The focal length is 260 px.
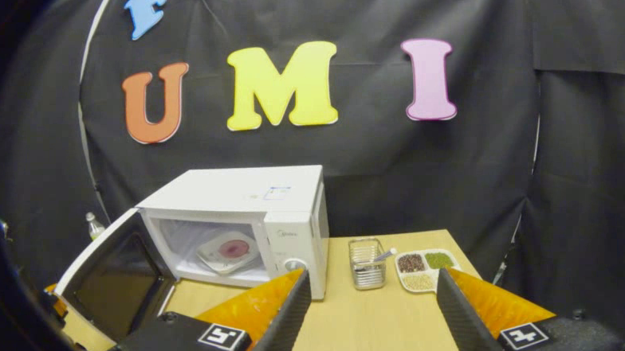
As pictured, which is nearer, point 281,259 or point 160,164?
point 281,259

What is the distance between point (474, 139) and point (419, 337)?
0.72 m

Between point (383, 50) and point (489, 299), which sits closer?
point (489, 299)

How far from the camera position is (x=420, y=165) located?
79.0 centimetres

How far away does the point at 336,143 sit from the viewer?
0.80 metres

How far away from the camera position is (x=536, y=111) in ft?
2.11

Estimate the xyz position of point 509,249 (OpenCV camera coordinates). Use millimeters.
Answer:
(880, 398, 856)

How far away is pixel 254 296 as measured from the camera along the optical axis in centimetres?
11.2

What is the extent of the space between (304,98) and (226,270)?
0.61m

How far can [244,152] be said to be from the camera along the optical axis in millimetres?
816

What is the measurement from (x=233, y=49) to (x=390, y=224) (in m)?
0.88

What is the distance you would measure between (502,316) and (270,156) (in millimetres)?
807

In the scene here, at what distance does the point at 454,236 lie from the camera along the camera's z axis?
85.8cm

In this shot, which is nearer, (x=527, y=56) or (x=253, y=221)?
(x=253, y=221)

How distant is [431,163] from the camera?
782 mm

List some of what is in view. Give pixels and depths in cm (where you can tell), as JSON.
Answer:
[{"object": "microwave", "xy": [250, 224]}, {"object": "wire basket", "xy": [367, 263]}, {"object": "divided tray", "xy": [424, 268], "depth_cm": 54.4}]

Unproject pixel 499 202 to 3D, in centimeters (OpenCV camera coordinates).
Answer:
(71.7, 12.4, 78.7)

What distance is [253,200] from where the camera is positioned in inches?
19.81
